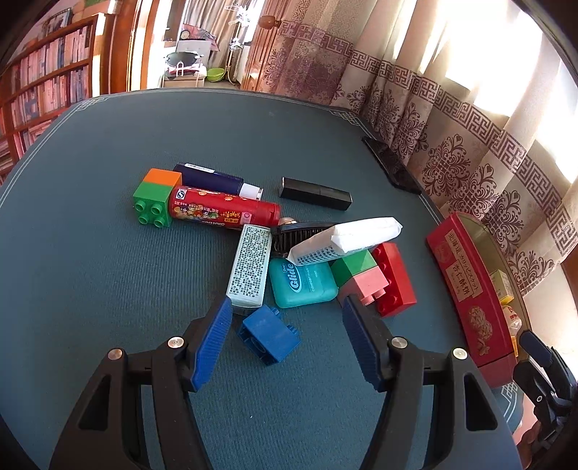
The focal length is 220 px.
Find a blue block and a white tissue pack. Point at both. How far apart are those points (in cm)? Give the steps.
Blue block: at (263, 333), depth ~ 11.6 cm
White tissue pack: at (346, 239), depth ~ 12.0 cm
Offset in the image plane ~ 7.0 cm
Depth offset = 12.0 - 11.6 = 0.4 cm
Straight-line distance = sqrt(offset in the image plane**2 + depth offset**2) = sqrt(7.0**2 + 0.4**2) = 7.0 cm
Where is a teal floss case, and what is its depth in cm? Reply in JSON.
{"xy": [298, 286], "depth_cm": 15.7}
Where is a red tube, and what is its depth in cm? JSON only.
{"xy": [229, 211], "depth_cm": 16.4}
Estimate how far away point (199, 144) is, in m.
0.26
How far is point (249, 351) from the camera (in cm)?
13.4
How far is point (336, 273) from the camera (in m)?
0.17
